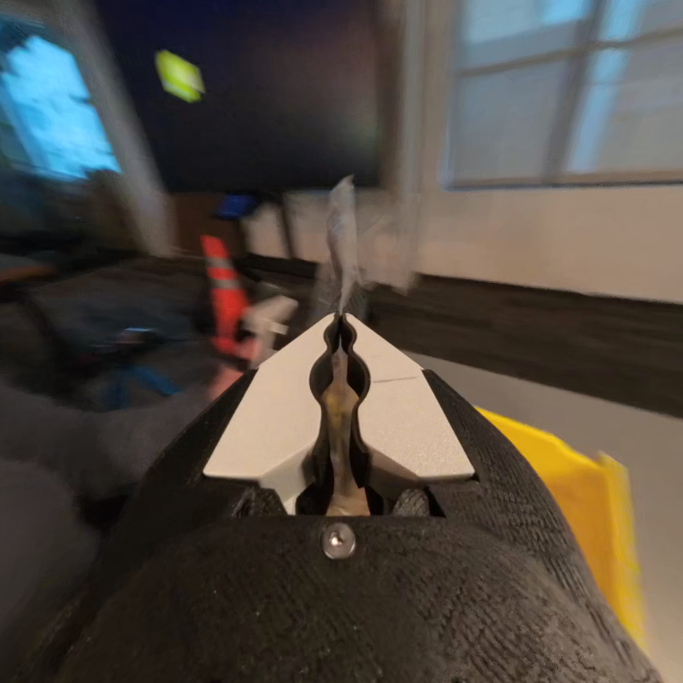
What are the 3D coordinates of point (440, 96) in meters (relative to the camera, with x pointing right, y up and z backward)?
(0.715, 1.767, -2.067)

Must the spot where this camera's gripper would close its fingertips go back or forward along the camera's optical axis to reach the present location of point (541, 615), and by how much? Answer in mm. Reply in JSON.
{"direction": "back", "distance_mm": 111}

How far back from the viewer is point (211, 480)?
6.4 cm

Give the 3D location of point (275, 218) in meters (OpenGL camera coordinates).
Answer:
(-0.730, 1.353, -3.155)

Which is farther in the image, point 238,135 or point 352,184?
point 238,135

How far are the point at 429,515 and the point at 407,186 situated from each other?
96.26 inches

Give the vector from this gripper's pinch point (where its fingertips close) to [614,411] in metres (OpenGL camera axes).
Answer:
(0.375, -0.110, -0.240)

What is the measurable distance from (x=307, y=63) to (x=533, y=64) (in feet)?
5.600

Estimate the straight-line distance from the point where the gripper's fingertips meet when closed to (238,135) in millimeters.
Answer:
1642

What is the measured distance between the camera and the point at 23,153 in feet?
12.257

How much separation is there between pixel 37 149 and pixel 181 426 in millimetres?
5844

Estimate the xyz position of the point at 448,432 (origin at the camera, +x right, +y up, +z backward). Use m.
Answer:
(0.028, -0.024, -0.074)

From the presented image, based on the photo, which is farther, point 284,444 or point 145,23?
point 145,23

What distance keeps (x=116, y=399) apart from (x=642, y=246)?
3385mm

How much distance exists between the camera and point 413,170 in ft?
7.183

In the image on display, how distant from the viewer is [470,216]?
2.309 m

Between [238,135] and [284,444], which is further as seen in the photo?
[238,135]

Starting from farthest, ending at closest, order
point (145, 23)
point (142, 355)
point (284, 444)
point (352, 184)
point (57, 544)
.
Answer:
point (142, 355) → point (145, 23) → point (352, 184) → point (57, 544) → point (284, 444)

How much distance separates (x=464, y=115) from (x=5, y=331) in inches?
163.80

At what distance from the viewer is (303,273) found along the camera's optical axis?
9.617 feet

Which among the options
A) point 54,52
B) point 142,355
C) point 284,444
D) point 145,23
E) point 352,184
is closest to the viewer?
point 284,444

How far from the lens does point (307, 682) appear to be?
3.7cm

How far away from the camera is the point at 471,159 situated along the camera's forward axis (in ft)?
7.181

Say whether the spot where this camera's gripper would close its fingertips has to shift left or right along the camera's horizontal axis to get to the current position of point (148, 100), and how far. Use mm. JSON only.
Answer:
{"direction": "left", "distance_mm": 1065}

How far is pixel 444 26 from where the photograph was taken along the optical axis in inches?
74.35

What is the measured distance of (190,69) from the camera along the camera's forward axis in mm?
1349

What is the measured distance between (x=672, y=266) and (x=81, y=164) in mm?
6349
